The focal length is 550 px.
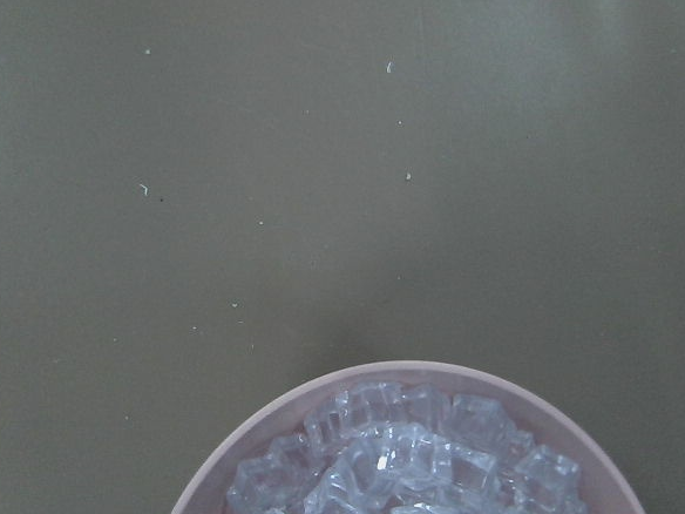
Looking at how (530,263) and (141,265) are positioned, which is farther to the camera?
(530,263)

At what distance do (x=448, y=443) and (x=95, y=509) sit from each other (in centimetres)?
18.8

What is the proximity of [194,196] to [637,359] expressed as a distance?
0.28 m

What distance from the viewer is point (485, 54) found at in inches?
13.83

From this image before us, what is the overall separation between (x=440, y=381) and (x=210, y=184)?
174 mm

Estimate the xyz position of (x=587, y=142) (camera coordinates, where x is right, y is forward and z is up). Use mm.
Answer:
(154, 346, 72)

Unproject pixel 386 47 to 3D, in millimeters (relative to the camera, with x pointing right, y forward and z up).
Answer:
(28, 346, 132)

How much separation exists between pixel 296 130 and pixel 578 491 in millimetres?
240

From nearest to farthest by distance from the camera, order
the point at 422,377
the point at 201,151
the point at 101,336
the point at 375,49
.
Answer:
1. the point at 422,377
2. the point at 101,336
3. the point at 201,151
4. the point at 375,49

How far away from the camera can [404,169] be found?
332 millimetres

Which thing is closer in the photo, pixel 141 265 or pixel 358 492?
pixel 358 492

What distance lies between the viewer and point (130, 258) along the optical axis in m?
0.31

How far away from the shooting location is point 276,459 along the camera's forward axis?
237 mm

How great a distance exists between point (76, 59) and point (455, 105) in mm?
232

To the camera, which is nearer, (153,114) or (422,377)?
(422,377)

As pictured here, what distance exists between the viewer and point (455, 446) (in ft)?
0.80

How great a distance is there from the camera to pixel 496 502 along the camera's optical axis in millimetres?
239

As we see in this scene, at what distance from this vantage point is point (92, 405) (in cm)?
29.2

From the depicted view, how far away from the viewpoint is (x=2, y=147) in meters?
0.31

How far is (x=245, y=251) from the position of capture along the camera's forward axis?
315mm

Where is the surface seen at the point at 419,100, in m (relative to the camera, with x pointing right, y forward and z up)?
(0.048, 0.342, 0.098)

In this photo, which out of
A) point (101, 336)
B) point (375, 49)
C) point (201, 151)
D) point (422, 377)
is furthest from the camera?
point (375, 49)

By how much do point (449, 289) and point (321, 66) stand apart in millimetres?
158
